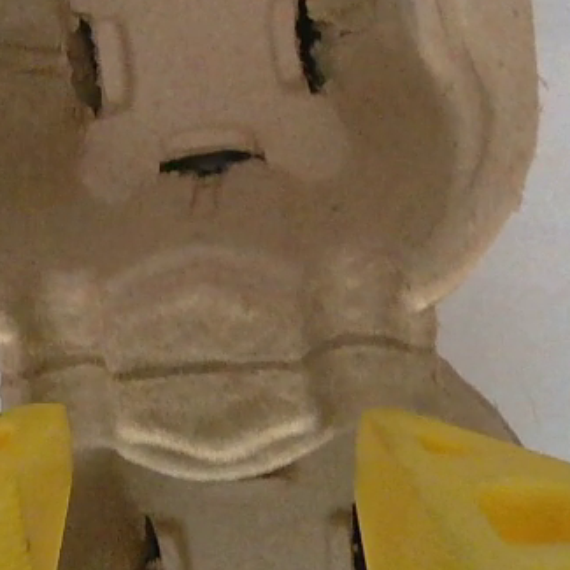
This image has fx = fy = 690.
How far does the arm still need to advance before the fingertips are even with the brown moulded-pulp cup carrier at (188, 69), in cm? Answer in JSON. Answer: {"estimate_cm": 7}
